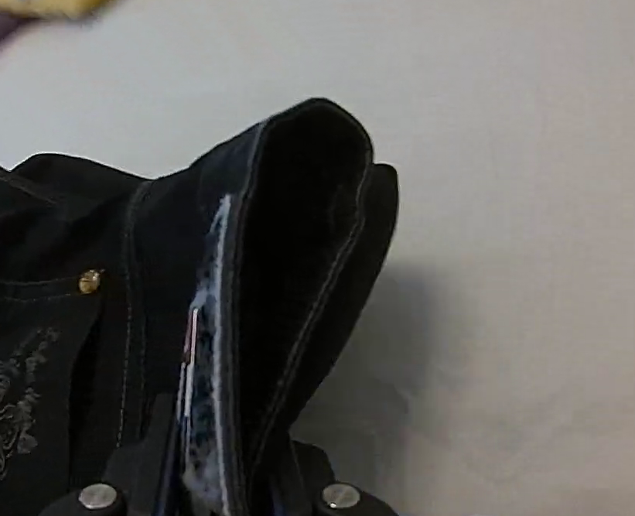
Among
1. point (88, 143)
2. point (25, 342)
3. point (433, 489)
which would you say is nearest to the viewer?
point (433, 489)

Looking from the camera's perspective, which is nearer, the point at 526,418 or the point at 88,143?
the point at 526,418

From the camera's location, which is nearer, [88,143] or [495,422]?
[495,422]

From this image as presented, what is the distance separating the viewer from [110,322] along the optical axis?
191 mm

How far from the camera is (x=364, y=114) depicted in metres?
0.30

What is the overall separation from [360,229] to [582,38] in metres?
0.34

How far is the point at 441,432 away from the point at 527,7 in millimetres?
390

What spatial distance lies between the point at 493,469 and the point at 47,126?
1.556ft

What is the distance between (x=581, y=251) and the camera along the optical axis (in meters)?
0.20

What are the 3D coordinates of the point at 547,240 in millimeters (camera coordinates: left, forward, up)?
(-113, 212, 9)

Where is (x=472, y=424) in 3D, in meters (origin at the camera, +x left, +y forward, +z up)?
(-0.062, 0.167, -0.061)

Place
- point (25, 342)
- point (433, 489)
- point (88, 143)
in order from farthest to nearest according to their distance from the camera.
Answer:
point (88, 143)
point (25, 342)
point (433, 489)

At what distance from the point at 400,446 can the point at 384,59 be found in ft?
0.93

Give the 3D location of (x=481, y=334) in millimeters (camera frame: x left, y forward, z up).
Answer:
(-70, 190, -31)

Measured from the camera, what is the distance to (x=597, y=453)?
5.78 inches

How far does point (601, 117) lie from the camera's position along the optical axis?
25.9 centimetres

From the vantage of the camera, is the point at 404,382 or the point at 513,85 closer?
the point at 404,382

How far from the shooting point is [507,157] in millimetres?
252

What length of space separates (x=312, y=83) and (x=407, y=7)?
0.504ft

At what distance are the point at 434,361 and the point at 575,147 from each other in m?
0.16

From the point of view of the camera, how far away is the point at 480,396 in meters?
0.17

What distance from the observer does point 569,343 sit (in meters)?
0.18

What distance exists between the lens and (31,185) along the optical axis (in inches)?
9.17
